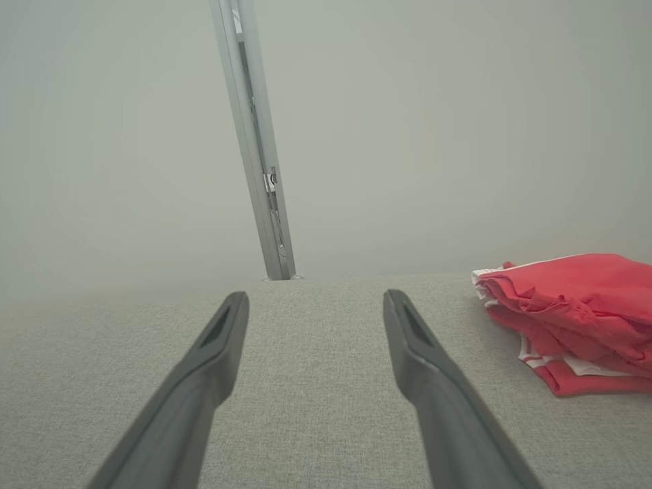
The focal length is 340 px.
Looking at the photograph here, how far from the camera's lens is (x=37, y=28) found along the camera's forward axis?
0.67 meters

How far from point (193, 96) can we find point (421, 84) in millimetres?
442

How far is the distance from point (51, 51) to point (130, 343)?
70.3cm

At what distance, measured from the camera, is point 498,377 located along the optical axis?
0.867 feet

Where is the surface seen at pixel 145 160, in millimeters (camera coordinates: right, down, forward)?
(-401, -186, 742)

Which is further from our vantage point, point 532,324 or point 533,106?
point 533,106

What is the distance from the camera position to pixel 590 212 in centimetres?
66.6

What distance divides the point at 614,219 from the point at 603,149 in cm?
14.1

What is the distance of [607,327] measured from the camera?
0.725 feet

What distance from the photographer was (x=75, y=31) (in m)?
0.67

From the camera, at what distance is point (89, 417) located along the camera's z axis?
0.26 m

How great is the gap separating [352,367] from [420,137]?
515mm

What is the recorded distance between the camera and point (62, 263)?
86.2 cm

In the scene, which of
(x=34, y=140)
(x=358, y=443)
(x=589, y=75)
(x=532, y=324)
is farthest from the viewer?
(x=34, y=140)

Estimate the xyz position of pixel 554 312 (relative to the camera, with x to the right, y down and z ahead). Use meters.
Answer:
(0.157, 0.047, 0.230)

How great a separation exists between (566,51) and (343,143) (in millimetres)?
404

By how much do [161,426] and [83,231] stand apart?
3.150 feet

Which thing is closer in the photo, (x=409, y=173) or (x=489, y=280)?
(x=489, y=280)

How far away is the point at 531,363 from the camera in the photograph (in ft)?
0.89

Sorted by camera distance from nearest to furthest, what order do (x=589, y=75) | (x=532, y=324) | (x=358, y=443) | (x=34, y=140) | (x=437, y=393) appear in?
(x=437, y=393)
(x=358, y=443)
(x=532, y=324)
(x=589, y=75)
(x=34, y=140)

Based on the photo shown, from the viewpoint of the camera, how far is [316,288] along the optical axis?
18.09 inches

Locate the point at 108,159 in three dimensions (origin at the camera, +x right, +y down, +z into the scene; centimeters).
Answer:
(-49.4, -19.2, 75.0)

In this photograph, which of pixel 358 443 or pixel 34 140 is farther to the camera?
pixel 34 140
